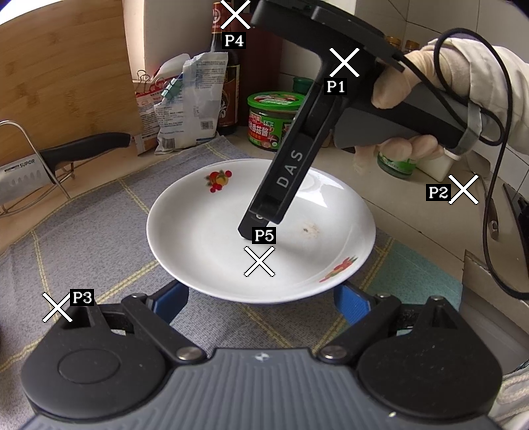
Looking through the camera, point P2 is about 15.5 inches away.
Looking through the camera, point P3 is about 6.3 inches away.
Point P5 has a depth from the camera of 6.6 inches.
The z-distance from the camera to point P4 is 12.1 inches.
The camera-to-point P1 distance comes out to 4.6 inches.
